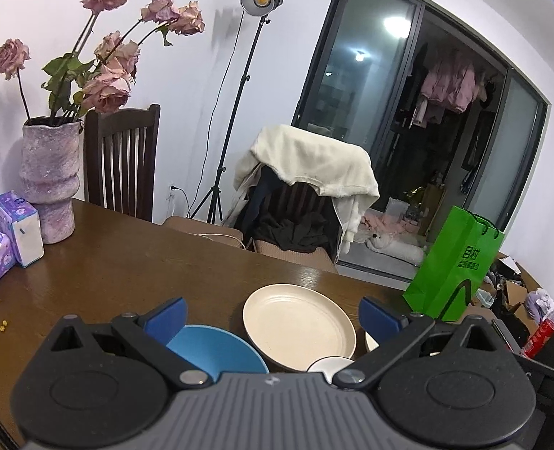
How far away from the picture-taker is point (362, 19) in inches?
57.57

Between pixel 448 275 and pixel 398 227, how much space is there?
10.209 feet

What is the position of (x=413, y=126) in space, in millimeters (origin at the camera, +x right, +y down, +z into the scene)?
(1887, -1377, 3211)

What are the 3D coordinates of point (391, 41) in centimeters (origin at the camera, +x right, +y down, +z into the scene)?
(85.5, -136.6, 152.7)

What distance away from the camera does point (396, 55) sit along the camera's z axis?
61.97 inches

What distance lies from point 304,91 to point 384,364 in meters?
1.870

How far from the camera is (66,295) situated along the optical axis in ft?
1.075

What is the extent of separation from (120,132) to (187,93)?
2.042ft

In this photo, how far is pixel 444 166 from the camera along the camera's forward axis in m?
3.491

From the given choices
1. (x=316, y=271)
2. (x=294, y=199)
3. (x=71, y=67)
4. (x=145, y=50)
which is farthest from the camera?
(x=294, y=199)

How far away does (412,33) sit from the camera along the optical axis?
143.3 centimetres

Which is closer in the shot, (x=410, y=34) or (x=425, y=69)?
(x=410, y=34)

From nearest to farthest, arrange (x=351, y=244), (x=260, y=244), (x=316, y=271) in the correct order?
(x=316, y=271), (x=260, y=244), (x=351, y=244)

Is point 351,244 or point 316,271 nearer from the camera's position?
point 316,271

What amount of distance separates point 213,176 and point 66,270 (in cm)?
132.6

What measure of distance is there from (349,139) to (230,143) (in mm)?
897

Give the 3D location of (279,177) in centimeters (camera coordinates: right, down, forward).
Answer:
(1.2, -21.7, 121.3)

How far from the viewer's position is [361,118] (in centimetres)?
181.7

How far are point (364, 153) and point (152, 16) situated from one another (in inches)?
45.24

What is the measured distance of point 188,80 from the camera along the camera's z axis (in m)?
1.185

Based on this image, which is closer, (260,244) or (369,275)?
(260,244)

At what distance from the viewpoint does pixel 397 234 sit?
3.168 meters

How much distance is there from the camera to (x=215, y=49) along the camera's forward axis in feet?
4.424
